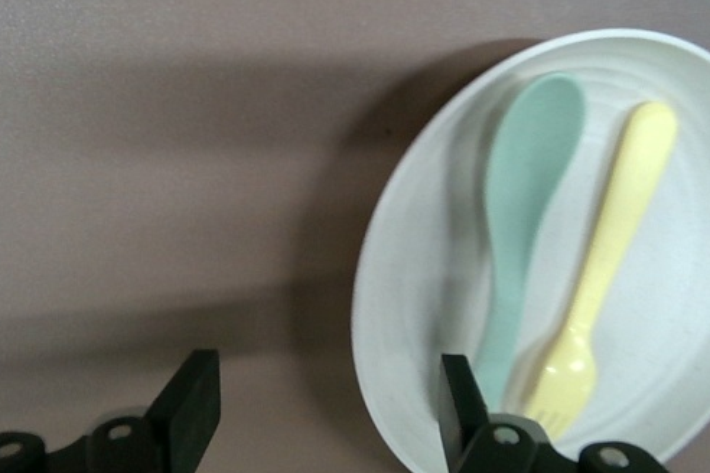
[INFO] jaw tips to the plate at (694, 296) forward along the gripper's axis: 10.0cm
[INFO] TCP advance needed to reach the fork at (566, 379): 7.5cm
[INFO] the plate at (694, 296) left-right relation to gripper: right
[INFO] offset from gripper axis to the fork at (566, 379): 9.8cm to the right; 2.8cm down
